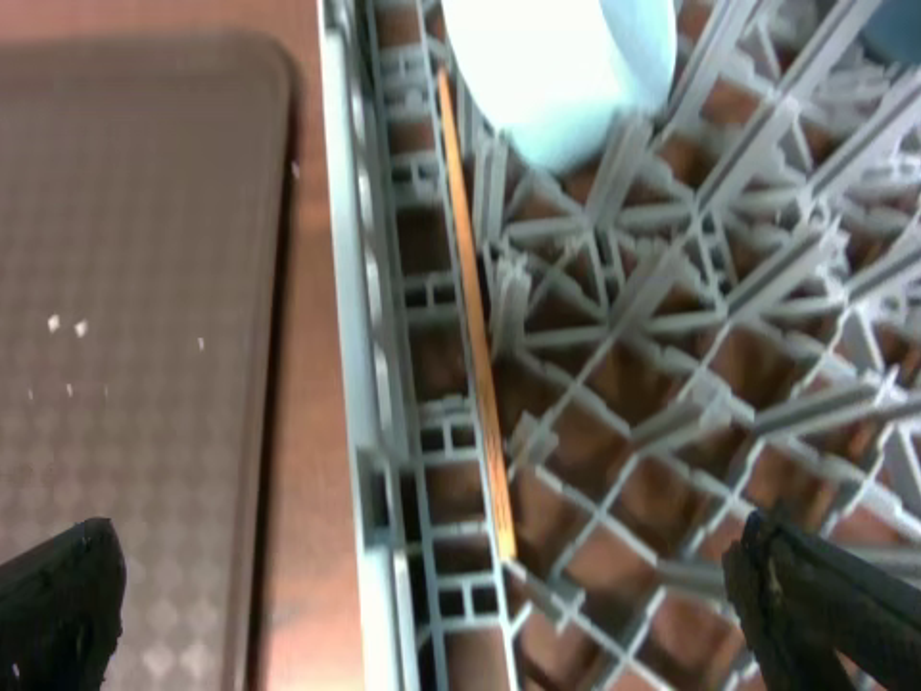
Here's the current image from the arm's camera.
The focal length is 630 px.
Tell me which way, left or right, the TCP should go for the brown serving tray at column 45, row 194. Left.
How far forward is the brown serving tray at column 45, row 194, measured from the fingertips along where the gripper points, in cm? About 27.1 centimetres.
